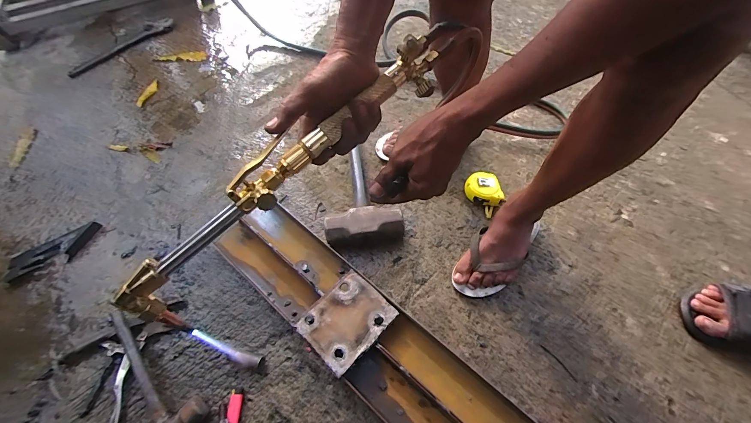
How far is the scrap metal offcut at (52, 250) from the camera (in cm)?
71.2
